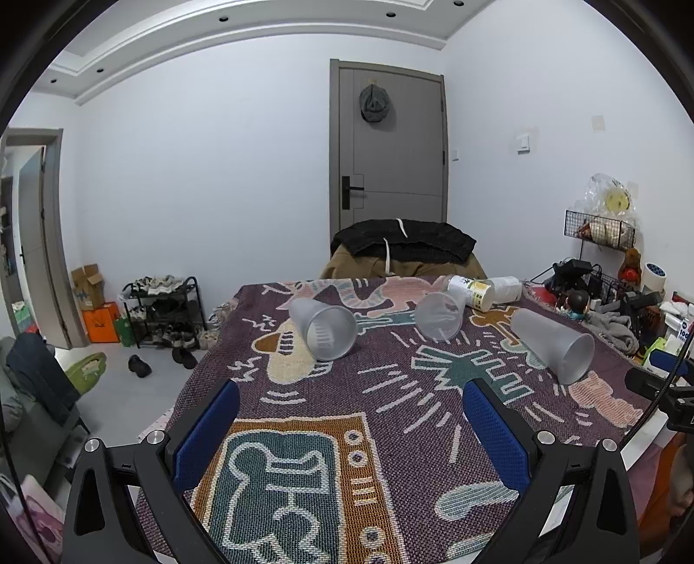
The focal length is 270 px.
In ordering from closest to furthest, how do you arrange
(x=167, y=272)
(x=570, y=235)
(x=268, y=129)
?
1. (x=570, y=235)
2. (x=268, y=129)
3. (x=167, y=272)

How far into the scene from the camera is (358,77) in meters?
1.382

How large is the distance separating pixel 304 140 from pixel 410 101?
0.831m

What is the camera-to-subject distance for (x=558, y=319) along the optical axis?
49.7cm

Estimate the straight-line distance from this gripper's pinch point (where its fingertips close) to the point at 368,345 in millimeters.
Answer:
312

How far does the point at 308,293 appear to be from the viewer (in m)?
0.615

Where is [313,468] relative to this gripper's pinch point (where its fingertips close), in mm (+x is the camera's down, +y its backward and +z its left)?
(126, -89, 34)

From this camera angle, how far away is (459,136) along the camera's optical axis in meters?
1.481

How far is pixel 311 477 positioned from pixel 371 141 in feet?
6.157

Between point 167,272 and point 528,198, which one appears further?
point 167,272

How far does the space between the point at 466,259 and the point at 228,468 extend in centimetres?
84.0

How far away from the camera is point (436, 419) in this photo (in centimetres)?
27.9

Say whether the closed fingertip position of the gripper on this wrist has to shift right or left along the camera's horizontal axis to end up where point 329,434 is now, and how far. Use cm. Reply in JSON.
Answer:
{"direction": "left", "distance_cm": 2.1}

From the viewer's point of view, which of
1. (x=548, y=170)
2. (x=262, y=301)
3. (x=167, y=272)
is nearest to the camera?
(x=262, y=301)

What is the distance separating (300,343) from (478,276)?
2.081ft

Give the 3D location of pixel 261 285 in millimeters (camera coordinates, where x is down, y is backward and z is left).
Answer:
(-39, -624, 214)

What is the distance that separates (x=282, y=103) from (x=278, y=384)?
1.839 metres

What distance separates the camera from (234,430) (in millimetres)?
257

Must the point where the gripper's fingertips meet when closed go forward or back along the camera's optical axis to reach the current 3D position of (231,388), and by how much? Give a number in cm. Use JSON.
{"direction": "back", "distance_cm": 3.2}

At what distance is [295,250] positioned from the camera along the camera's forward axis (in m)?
1.813

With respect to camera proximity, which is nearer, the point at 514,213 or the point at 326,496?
the point at 326,496

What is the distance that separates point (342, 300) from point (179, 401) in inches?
16.56

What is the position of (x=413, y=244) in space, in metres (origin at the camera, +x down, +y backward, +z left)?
(-0.193, -0.866, -0.214)

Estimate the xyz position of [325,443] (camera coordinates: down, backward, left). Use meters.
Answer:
(0.148, -0.251, 0.025)

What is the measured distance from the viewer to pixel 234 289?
1835 millimetres

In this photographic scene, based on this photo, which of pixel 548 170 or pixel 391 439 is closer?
pixel 391 439

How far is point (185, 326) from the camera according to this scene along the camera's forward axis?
166.6 centimetres
